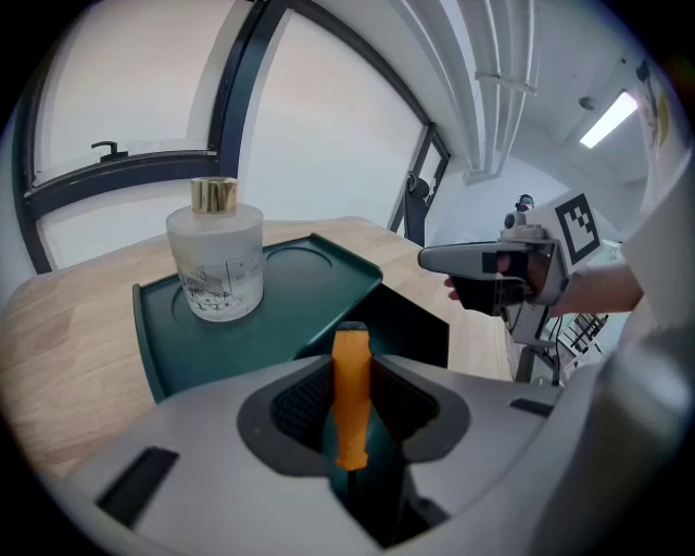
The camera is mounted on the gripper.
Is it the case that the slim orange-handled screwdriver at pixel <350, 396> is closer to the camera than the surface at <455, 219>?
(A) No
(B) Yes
B
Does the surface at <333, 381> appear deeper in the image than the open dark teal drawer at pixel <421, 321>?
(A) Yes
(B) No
B
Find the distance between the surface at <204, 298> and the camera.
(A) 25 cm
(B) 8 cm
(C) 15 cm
B
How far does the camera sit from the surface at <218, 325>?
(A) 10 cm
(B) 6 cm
A
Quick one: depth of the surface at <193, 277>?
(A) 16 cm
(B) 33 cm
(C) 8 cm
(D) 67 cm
C
